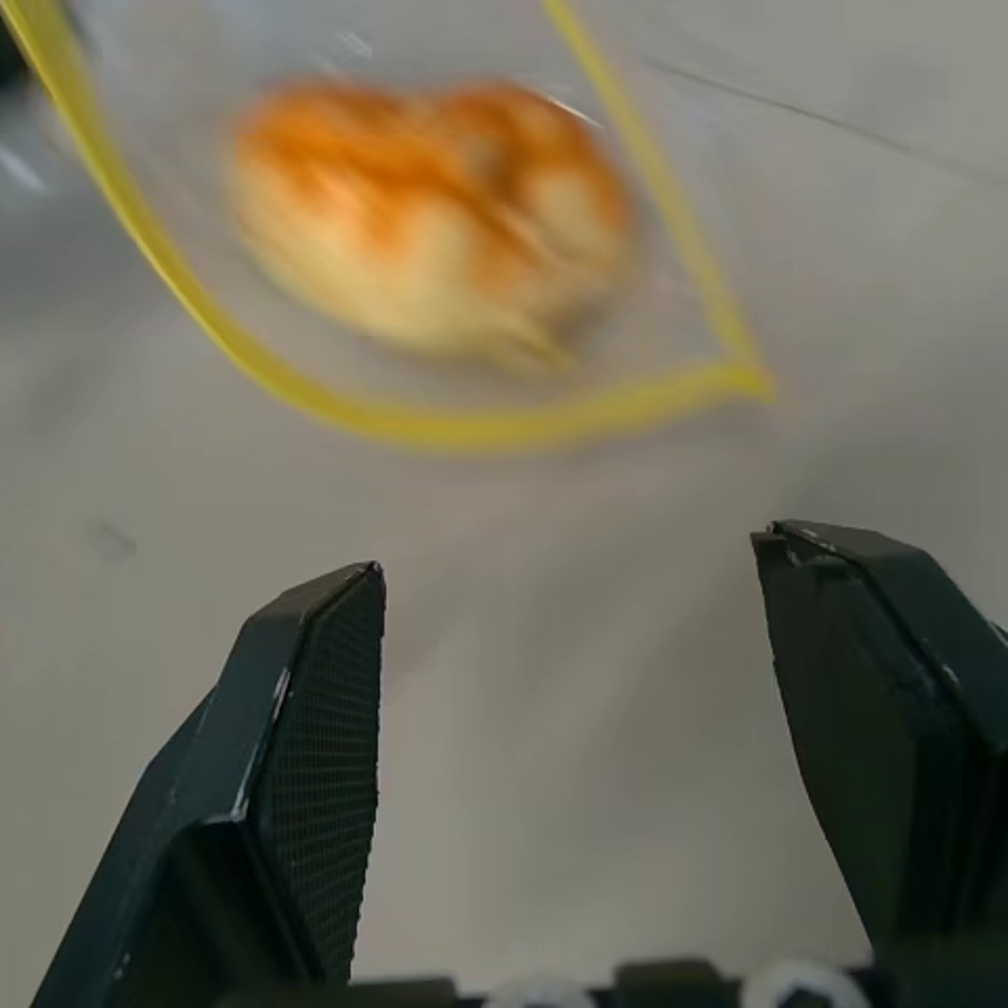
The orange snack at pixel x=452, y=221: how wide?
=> about 6.4 centimeters
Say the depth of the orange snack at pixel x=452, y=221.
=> about 19.0 centimeters
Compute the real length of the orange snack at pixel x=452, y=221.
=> about 9.9 centimeters
